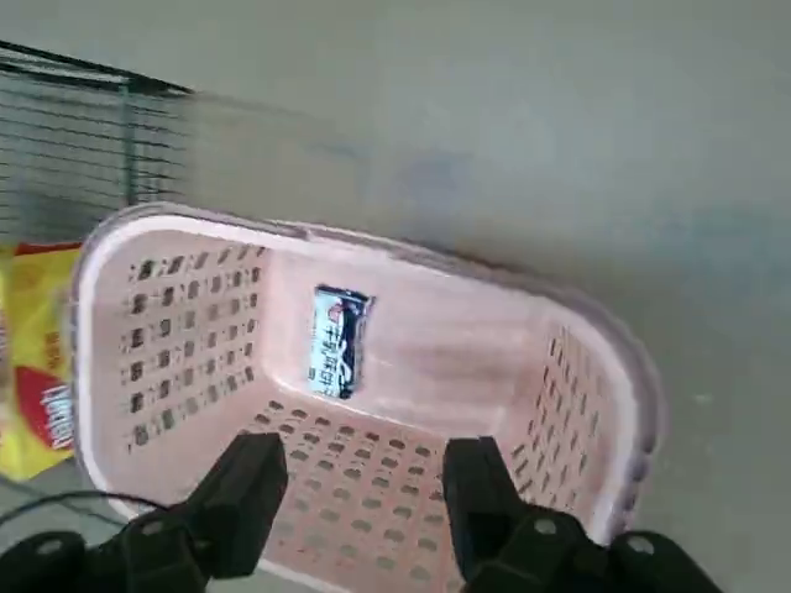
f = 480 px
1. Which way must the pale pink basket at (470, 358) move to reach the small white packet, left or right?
left
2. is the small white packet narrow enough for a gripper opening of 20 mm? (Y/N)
N
